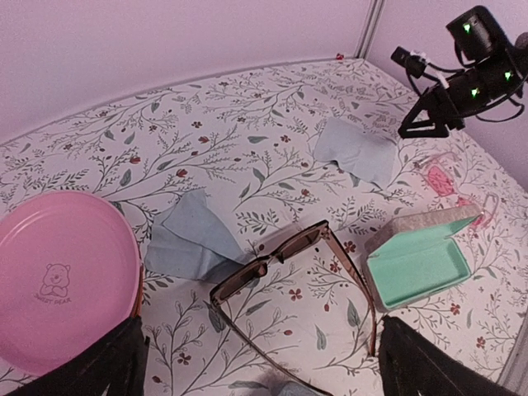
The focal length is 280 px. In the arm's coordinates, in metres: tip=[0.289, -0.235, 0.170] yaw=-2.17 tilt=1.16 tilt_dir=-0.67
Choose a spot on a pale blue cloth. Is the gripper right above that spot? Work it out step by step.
Pale blue cloth: at (191, 247)
Spot straight below the gripper: (234, 370)
Offset right in the image ≈ -0.050 m
Offset up in the image ≈ 0.121 m
Image right, in the arm's axes = (cos(yaw), sin(yaw)) = (cos(-2.17), sin(-2.17)) = (-0.564, -0.826)
Image up, in the arm's axes = (-sin(yaw), cos(yaw)) = (0.826, -0.564)
Move = offset right × image right + offset up × image up = -0.050 × (-0.564, -0.826) + 0.121 × (0.826, -0.564) = (0.128, -0.027) m
Target = tip + move = (0.289, -0.235) + (0.128, -0.027) = (0.417, -0.262) m
Distance to move = √(0.128² + (-0.027)²) = 0.131 m
Lined up (within 0.02 m)? 0.131 ≥ 0.02, so no
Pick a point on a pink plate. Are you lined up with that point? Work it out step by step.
Pink plate: at (70, 255)
Spot straight below the gripper: (234, 370)
Offset right in the image ≈ -0.179 m
Offset up in the image ≈ 0.087 m
Image right, in the arm's axes = (cos(yaw), sin(yaw)) = (cos(-2.17), sin(-2.17)) = (-0.564, -0.826)
Image up, in the arm's axes = (-sin(yaw), cos(yaw)) = (0.826, -0.564)
Move = offset right × image right + offset up × image up = -0.179 × (-0.564, -0.826) + 0.087 × (0.826, -0.564) = (0.173, 0.099) m
Target = tip + move = (0.289, -0.235) + (0.173, 0.099) = (0.462, -0.136) m
Distance to move = √(0.173² + 0.099²) = 0.199 m
Lined up (within 0.02 m)? 0.199 ≥ 0.02, so no
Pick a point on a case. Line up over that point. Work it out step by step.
Case: at (415, 260)
Spot straight below the gripper: (234, 370)
Offset right in the image ≈ 0.223 m
Offset up in the image ≈ 0.121 m
Image right, in the arm's axes = (cos(yaw), sin(yaw)) = (cos(-2.17), sin(-2.17)) = (-0.564, -0.826)
Image up, in the arm's axes = (-sin(yaw), cos(yaw)) = (0.826, -0.564)
Move = offset right × image right + offset up × image up = 0.223 × (-0.564, -0.826) + 0.121 × (0.826, -0.564) = (-0.026, -0.252) m
Target = tip + move = (0.289, -0.235) + (-0.026, -0.252) = (0.263, -0.487) m
Distance to move = √((-0.026)² + (-0.252)²) = 0.253 m
Already lined up (within 0.02 m)? 0.253 ≥ 0.02, so no
